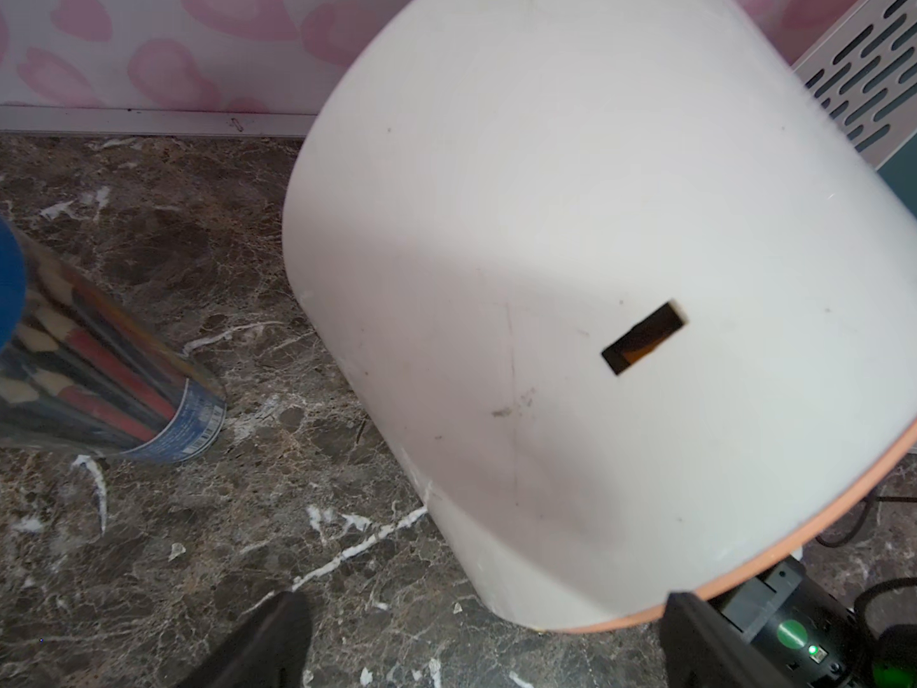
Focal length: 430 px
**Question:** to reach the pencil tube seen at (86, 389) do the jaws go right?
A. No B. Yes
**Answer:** A

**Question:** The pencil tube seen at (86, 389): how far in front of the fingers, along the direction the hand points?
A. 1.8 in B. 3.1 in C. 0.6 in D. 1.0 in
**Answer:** B

